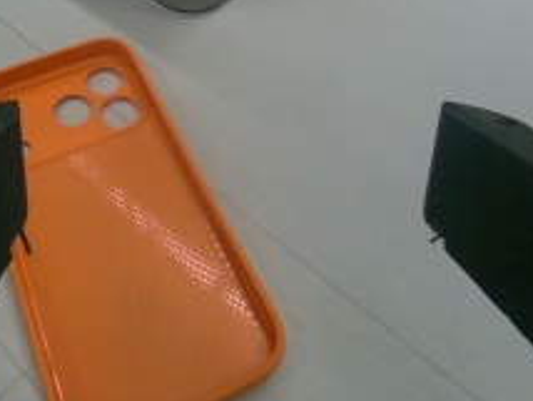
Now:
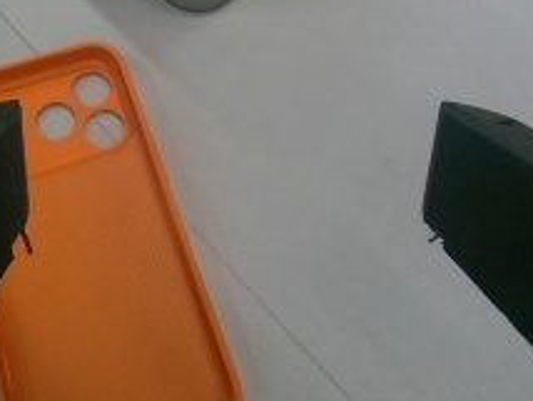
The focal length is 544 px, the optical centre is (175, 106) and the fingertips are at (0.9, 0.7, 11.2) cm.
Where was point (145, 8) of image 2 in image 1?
[144, 14]
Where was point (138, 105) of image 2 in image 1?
[152, 90]
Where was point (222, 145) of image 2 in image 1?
[233, 119]
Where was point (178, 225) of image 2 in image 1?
[202, 188]
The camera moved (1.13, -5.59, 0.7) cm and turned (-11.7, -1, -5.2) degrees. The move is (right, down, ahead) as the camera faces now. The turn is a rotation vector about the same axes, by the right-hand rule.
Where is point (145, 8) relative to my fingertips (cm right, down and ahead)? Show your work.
In image 1: (144, 14)
Lens distortion: small
Corrected for the turn = (144, 14) rotated by (11.7, 1, 5.2) degrees = (166, -108)
Shift in y = -108 - 8 = -116 px
Pixels from centre = -108 - 106 = -214 px
Depth = (focal length × move down - pixels from centre × move ahead) / shift = (544 × (-5.59) - (-214) × 0.7) / (-116) = (-3040.96 - (-149.8)) / (-116) = -2891.16 / (-116) = 24.9 cm
Right of the camera = (x - centre x) × depth / focal length = (145 - 175) × 24.9 / 544 = -1.4 cm
Down from the camera = (y - centre y) × depth / focal length = (8 - 106) × 24.9 / 544 = -4.5 cm
From the fingertips = (right, down, depth) - fingertips = (-1.4, -4.5, 24.9) - (0.9, 0.7, 11.2) = (-2.3, -5.2, 13.7) cm
Between the fingers? no
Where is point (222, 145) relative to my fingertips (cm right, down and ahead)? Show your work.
In image 1: (233, 119)
Lens distortion: small
Corrected for the turn = (233, 119) rotated by (11.7, 1, 5.2) degrees = (247, 13)
Shift in y = 13 - 145 = -132 px
Pixels from centre = 13 - 106 = -93 px
Depth = (focal length × move down - pixels from centre × move ahead) / shift = (544 × (-5.59) - (-93) × 0.7) / (-132) = (-3040.96 - (-65.1)) / (-132) = -2975.86 / (-132) = 22.5 cm
Right of the camera = (x - centre x) × depth / focal length = (222 - 175) × 22.5 / 544 = 1.9 cm
Down from the camera = (y - centre y) × depth / focal length = (145 - 106) × 22.5 / 544 = 1.6 cm
From the fingertips = (right, down, depth) - fingertips = (1.9, 1.6, 22.5) - (0.9, 0.7, 11.2) = (1.0, 0.9, 11.3) cm
Between the fingers? no
